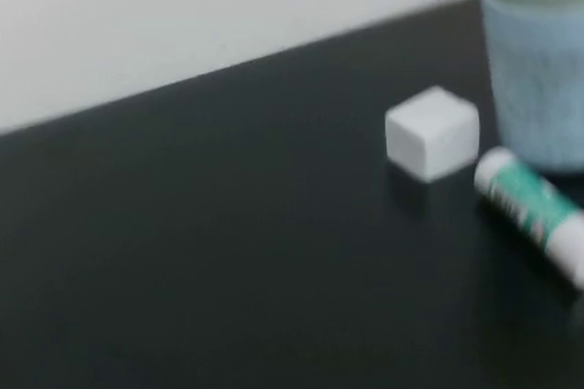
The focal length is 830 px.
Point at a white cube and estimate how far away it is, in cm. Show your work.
Location: (434, 129)
Edge pixels: (388, 157), (477, 112)
Span in the image = sqrt((477 - 388)^2 + (157 - 112)^2) = 100 px
True span ≈ 5.1 cm
Depth = focal length * true span / span in the image = 830 * 5.1 / 100 = 42.3 cm
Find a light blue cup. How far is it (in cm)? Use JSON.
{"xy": [549, 55], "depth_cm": 37.8}
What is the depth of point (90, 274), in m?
0.441
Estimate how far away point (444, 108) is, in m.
0.436
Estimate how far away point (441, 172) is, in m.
0.439
